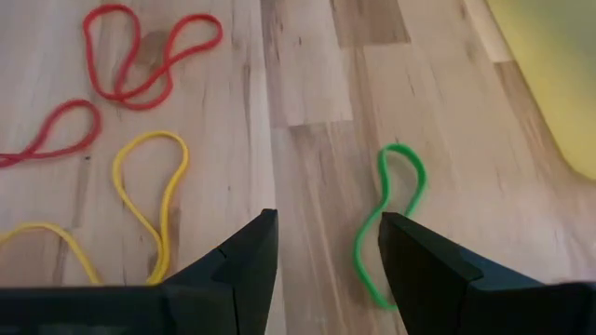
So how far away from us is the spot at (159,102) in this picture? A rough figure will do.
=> about 16 cm
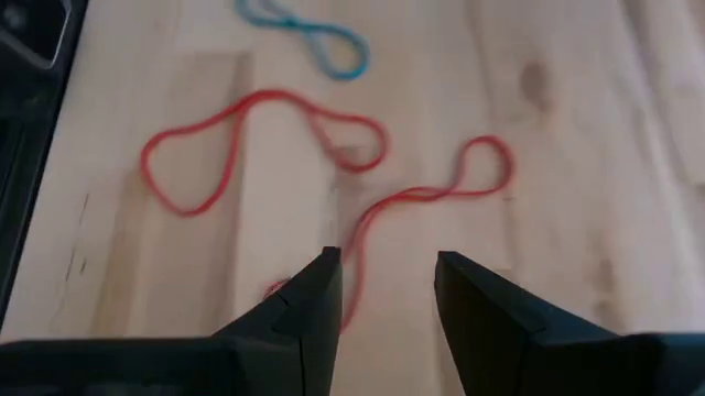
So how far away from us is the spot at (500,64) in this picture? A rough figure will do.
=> about 20 cm
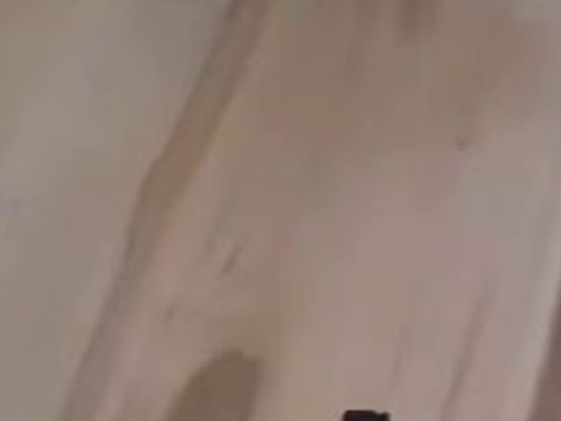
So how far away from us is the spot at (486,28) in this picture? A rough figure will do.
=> about 22 cm
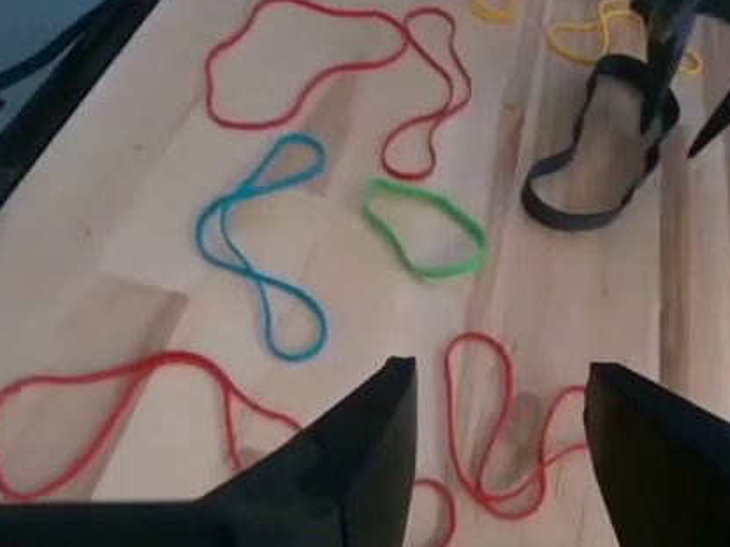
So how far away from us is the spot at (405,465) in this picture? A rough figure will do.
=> about 9 cm
